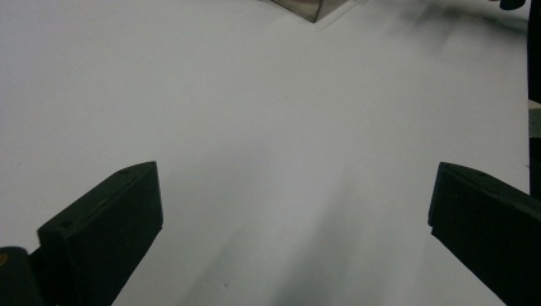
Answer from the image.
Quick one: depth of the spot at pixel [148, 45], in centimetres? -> 22.8 centimetres
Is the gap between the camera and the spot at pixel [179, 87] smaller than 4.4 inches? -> no
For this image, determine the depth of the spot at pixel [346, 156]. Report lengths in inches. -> 7.2 inches
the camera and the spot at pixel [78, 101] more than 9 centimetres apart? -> yes
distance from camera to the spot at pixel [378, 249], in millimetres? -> 147 millimetres
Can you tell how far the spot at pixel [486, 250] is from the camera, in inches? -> 2.8 inches
